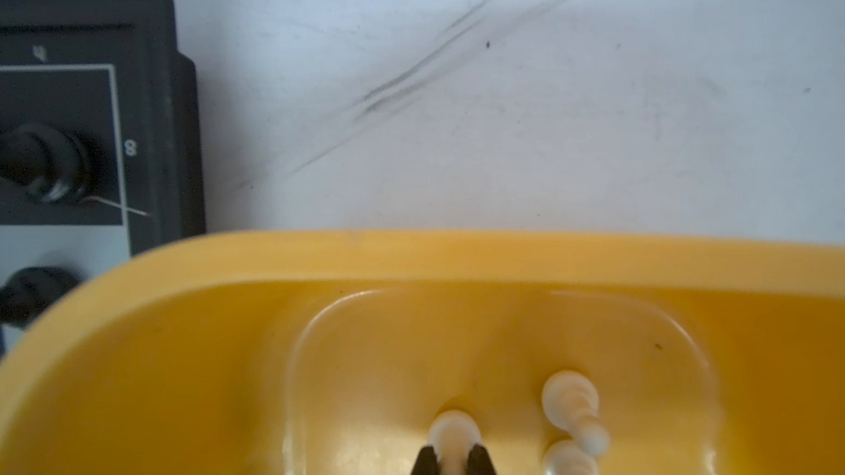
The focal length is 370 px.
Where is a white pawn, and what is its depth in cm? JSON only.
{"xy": [454, 435], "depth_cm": 10.5}
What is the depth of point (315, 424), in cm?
11.1
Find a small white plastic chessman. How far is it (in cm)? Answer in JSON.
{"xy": [570, 394], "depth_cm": 10.1}
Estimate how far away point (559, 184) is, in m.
0.11
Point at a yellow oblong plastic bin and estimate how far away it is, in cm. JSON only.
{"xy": [195, 435], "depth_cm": 8.7}
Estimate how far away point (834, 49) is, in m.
0.10
